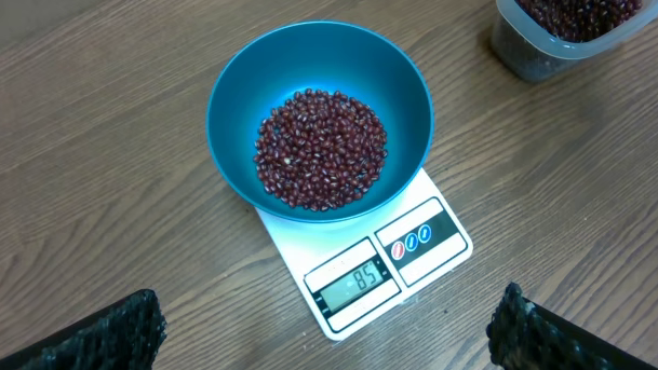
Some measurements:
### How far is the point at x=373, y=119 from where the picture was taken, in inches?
approximately 12.5in

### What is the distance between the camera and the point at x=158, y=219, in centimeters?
approximately 34.4cm

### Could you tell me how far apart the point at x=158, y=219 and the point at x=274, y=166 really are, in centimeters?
approximately 13.4cm

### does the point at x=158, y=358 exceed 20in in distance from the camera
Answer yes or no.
no

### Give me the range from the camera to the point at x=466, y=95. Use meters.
approximately 0.383m

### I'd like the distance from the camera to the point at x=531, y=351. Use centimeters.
approximately 8.1cm

